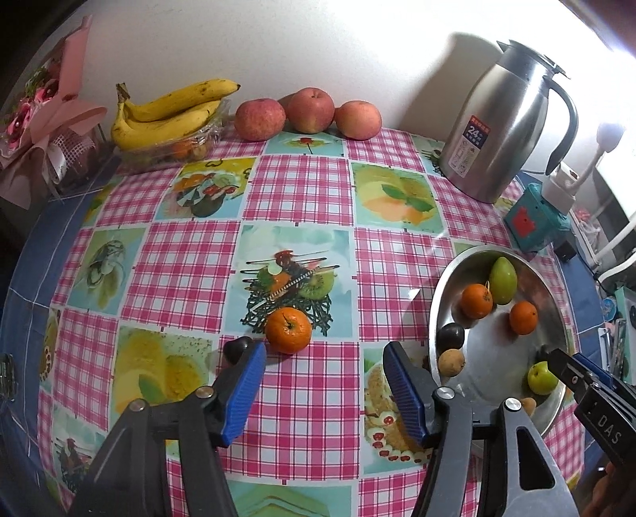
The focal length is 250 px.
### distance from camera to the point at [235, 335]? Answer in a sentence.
The z-distance from the camera to the point at [235, 335] is 8.0 in.

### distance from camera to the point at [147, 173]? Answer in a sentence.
The z-distance from the camera to the point at [147, 173] is 11.3 in.

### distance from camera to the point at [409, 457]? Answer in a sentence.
The z-distance from the camera to the point at [409, 457] is 6.4 in.

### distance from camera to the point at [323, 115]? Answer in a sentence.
The z-distance from the camera to the point at [323, 115] is 12.3 in.

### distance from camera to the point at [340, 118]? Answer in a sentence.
The z-distance from the camera to the point at [340, 118] is 12.6 in.

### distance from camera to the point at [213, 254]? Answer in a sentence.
The z-distance from the camera to the point at [213, 254] is 9.2 in.

